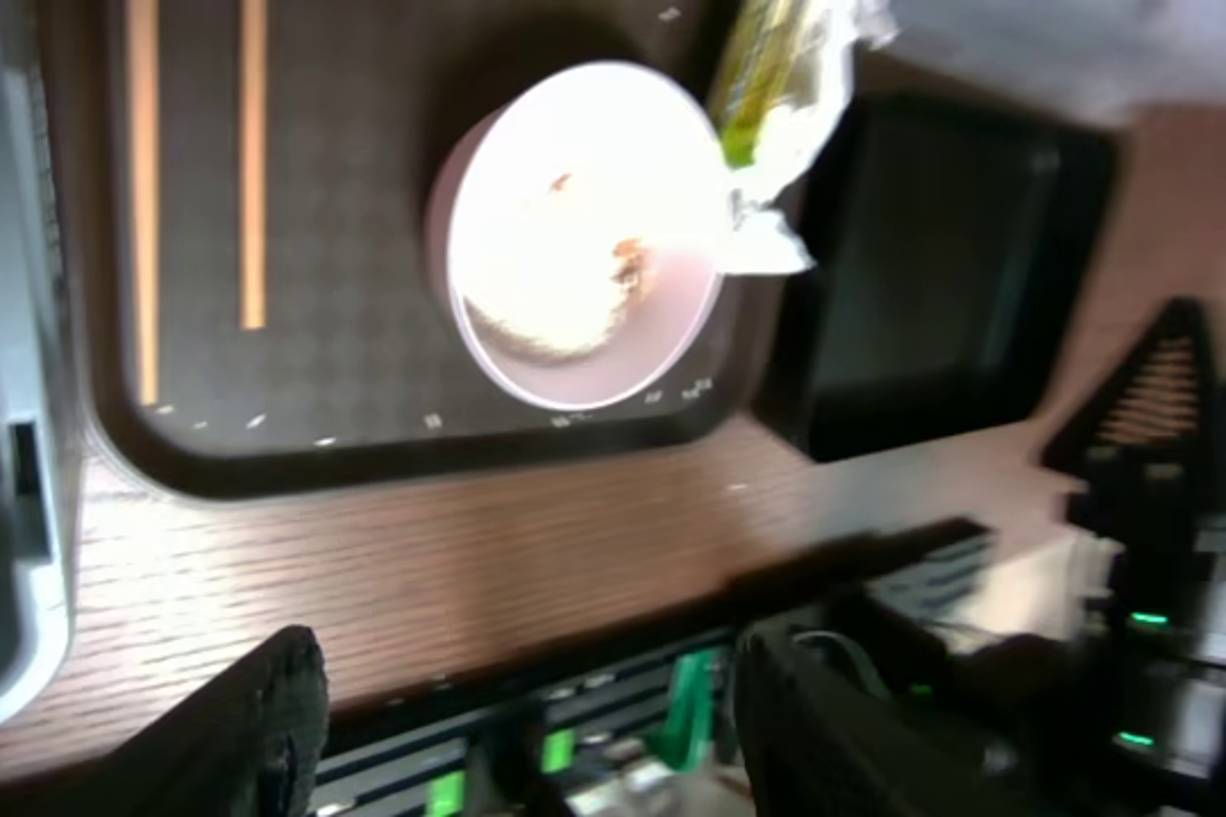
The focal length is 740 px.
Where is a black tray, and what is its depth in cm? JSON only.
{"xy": [918, 250], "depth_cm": 43.1}
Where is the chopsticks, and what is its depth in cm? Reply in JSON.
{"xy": [144, 205], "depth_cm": 21.9}
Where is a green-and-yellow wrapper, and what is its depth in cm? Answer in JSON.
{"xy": [777, 91], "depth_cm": 27.7}
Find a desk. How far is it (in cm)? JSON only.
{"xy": [471, 545], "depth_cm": 33.4}
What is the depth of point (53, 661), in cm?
15.6
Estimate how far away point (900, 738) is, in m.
0.07
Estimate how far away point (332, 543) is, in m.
0.30
